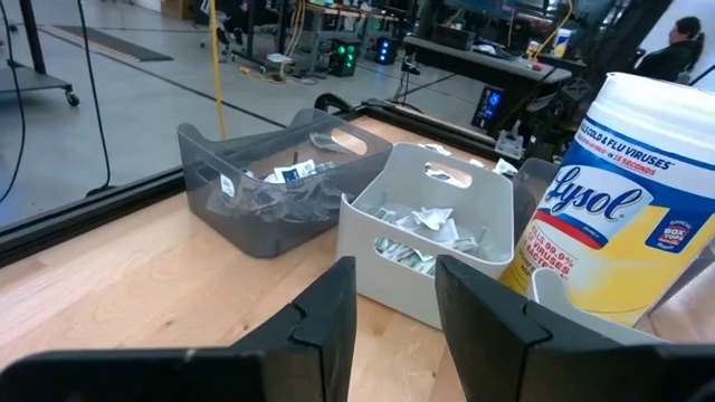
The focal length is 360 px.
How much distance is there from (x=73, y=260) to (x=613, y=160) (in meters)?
0.39

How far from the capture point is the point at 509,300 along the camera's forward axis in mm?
75

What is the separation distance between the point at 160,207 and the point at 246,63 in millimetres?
4014

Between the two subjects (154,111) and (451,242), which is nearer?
(451,242)

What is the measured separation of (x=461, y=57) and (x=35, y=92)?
2.67 metres

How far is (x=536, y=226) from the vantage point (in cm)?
28.6

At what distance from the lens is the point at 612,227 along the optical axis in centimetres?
23.8

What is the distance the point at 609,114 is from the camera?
0.737 ft

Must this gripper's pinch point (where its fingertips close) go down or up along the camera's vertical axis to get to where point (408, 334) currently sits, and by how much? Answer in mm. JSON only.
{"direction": "down", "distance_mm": 82}

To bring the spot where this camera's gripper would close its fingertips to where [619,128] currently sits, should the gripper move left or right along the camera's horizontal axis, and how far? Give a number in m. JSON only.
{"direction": "right", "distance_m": 0.149}

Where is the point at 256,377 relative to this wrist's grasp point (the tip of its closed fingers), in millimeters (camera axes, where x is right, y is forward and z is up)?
(-21, -74, 2)

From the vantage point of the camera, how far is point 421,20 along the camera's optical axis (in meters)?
1.10

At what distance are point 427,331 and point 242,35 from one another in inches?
182.10

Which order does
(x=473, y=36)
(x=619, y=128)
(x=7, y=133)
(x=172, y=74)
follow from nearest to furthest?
(x=619, y=128) < (x=473, y=36) < (x=7, y=133) < (x=172, y=74)

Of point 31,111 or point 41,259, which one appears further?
point 31,111

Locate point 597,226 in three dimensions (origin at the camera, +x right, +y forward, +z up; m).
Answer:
(0.162, 0.246, -0.015)

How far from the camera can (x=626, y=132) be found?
21.7 cm

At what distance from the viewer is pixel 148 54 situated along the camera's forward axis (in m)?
3.29

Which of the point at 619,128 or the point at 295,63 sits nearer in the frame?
the point at 619,128

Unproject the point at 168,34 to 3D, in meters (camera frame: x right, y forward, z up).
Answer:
(-2.208, 4.110, 1.954)

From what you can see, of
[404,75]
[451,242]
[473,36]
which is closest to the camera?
[451,242]

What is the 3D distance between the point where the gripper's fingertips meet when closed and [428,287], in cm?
17.0

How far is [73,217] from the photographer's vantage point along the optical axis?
29.1cm

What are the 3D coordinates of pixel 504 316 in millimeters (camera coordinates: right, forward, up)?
(27, 68, -21)

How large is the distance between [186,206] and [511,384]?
14.00 inches

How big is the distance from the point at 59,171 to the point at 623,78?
210.0cm

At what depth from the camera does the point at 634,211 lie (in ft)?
0.74
